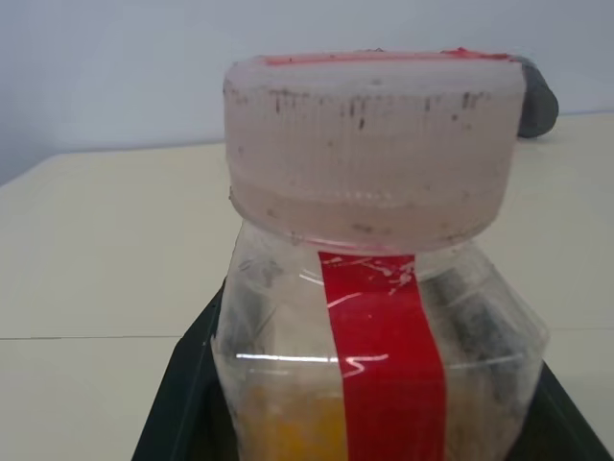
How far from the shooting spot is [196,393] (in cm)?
6.1

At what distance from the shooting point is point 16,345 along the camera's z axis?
252 millimetres

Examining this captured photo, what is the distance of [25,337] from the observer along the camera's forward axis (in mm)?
256

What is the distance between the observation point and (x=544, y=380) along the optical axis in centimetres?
6.6

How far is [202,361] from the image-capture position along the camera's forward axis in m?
0.065

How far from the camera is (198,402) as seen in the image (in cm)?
6.0

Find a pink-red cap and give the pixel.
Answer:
(373, 144)

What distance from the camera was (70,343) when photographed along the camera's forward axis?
0.246 meters

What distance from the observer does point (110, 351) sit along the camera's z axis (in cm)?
23.6
